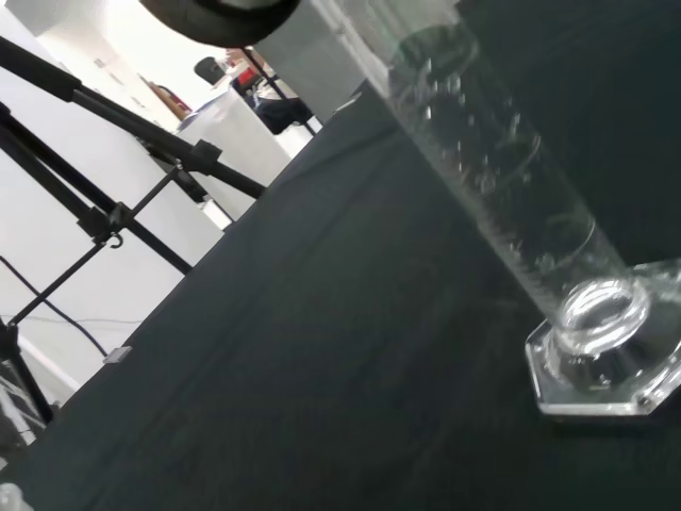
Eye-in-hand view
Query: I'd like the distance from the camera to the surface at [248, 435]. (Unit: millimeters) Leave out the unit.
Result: 325
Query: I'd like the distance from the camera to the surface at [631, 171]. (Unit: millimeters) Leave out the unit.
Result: 274
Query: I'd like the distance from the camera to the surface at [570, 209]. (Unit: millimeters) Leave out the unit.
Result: 188
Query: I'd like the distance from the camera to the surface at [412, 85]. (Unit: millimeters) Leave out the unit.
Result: 171
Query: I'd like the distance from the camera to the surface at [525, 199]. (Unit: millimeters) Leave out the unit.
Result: 183
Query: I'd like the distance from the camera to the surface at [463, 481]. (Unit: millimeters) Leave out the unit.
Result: 206
